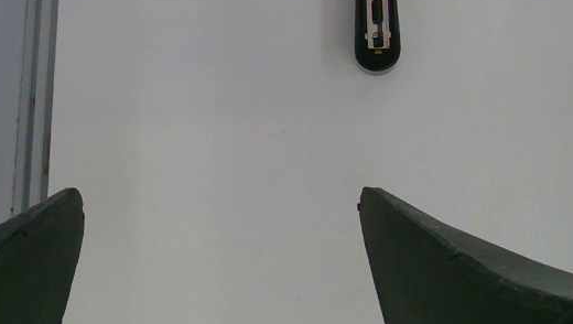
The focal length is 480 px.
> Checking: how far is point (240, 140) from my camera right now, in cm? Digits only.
33.5
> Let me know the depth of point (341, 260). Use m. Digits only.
0.314
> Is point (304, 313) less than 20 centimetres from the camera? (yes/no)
no
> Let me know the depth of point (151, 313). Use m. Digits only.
0.326
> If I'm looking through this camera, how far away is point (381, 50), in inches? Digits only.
12.0
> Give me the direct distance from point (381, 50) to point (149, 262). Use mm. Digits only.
213
